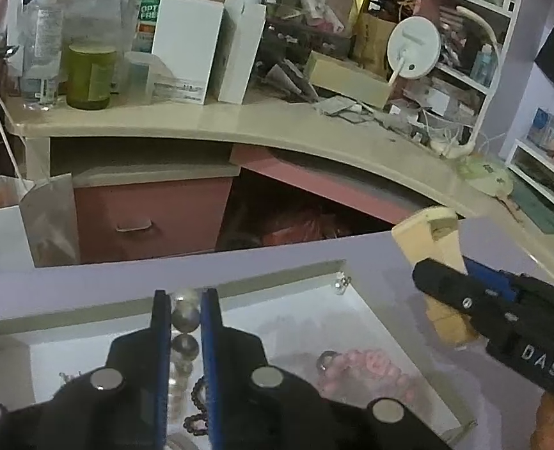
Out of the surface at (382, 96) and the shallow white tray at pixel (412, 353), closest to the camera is the shallow white tray at pixel (412, 353).
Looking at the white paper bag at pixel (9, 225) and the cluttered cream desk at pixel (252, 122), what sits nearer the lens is the white paper bag.
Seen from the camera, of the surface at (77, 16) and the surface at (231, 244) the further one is the surface at (231, 244).
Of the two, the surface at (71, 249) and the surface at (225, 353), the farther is the surface at (71, 249).
